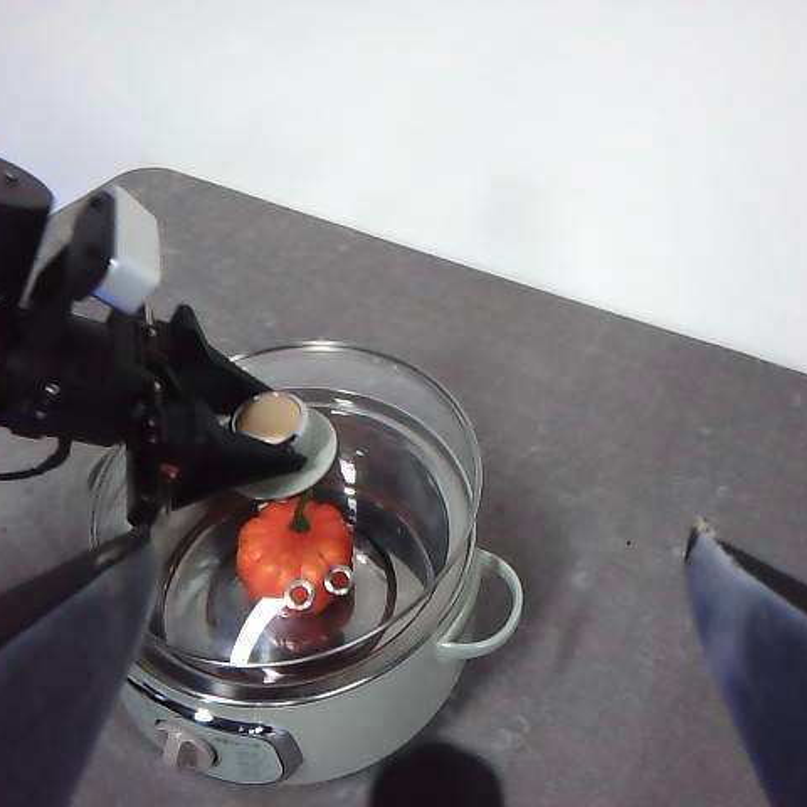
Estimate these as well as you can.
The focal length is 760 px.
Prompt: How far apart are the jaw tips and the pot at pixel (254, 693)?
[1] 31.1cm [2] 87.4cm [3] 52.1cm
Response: 1

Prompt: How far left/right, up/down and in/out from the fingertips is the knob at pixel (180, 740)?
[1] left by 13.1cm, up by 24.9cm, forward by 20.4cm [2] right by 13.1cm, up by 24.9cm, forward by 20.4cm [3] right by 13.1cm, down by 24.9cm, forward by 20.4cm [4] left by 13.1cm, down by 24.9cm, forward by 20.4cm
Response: 4

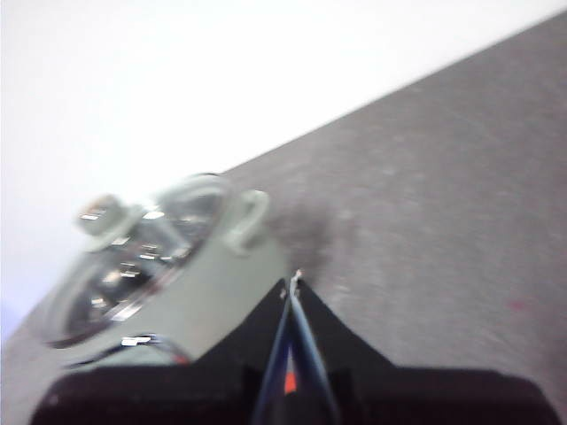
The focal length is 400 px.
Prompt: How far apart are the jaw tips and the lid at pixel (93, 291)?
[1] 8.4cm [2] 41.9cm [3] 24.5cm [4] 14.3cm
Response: 2

